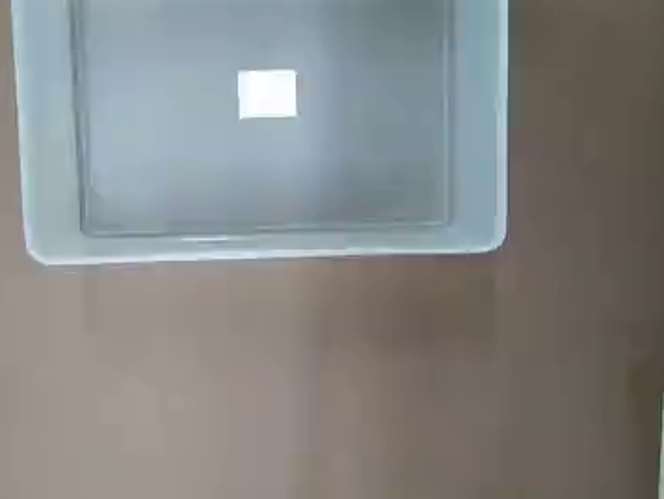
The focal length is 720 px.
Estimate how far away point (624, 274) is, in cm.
57.9
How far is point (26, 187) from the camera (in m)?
0.476
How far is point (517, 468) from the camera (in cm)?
59.7
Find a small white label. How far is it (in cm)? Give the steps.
Position in the image: (266, 94)
Endpoints: (239, 94), (296, 94)
Span in pixels = 296 - 239 = 57 px
Actual span ≈ 4.6 cm
Depth = focal length × actual span / span in pixels = 720 × 4.6 / 57 = 58.1 cm
